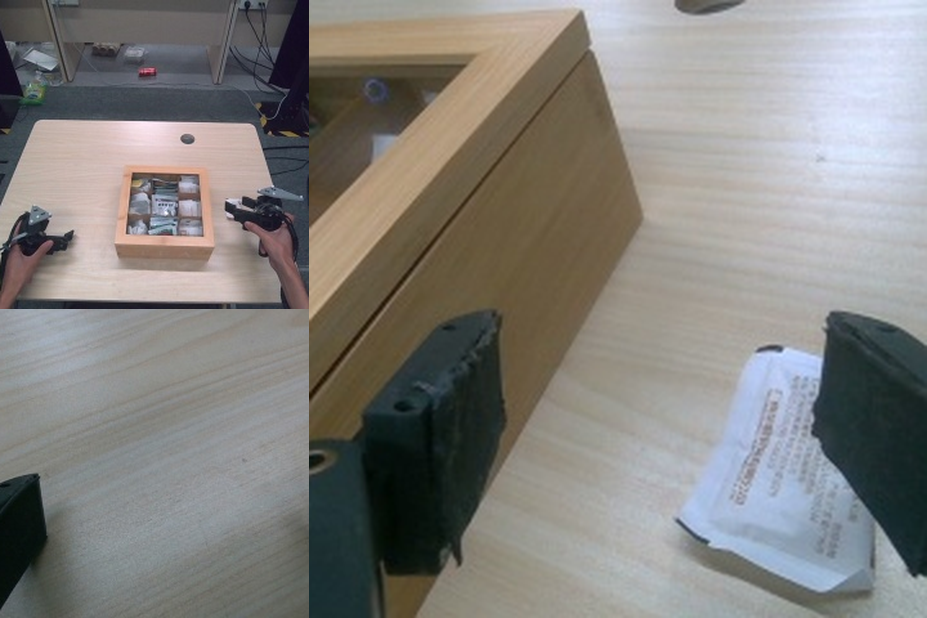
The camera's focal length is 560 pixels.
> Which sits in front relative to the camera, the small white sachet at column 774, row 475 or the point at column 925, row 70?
The small white sachet at column 774, row 475
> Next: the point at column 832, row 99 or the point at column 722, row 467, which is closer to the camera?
The point at column 722, row 467
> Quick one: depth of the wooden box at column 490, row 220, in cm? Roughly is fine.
15cm
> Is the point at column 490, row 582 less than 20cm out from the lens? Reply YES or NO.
YES
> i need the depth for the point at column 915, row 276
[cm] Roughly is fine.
18cm
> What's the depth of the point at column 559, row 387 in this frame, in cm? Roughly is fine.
19cm
